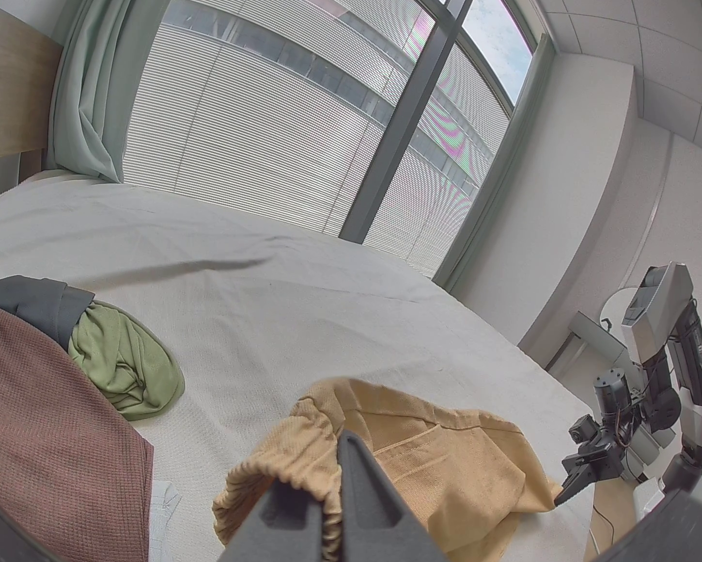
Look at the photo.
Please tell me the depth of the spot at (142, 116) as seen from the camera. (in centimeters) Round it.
68 cm
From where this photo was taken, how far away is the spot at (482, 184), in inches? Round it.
74 in
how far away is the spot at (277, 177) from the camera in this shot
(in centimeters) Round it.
117 cm
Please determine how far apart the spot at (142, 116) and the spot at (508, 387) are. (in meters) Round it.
1.54 m
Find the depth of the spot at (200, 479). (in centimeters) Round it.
14 cm
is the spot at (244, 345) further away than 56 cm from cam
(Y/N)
N
